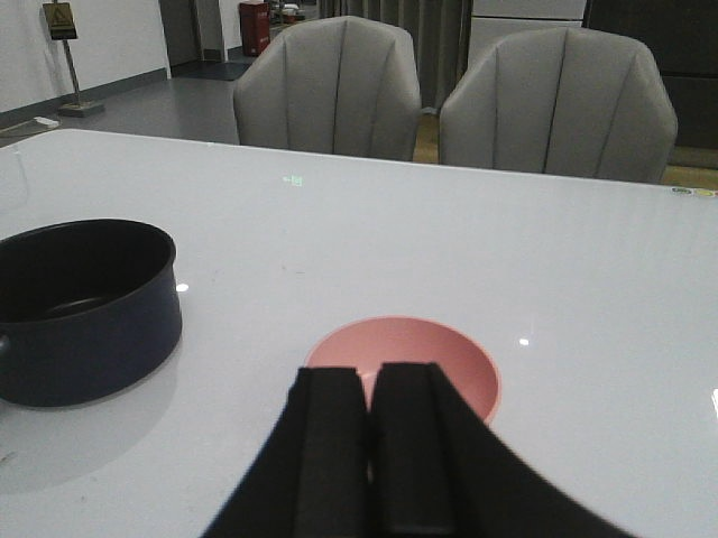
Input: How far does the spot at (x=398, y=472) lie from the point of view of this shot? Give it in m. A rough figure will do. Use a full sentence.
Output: The spot at (x=398, y=472) is at a depth of 0.08 metres.
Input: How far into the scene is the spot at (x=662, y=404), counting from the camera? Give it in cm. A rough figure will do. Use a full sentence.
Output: The spot at (x=662, y=404) is at a depth of 43 centimetres.
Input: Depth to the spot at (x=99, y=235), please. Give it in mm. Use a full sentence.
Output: Relative to the camera, the spot at (x=99, y=235) sits at a depth of 527 millimetres.
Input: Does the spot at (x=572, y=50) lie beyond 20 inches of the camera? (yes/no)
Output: Yes.
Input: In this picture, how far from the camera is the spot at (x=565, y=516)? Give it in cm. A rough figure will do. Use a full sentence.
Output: The depth of the spot at (x=565, y=516) is 7 centimetres.
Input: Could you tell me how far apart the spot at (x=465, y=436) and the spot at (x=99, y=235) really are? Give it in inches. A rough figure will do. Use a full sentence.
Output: The vector from the spot at (x=465, y=436) to the spot at (x=99, y=235) has a length of 20 inches.
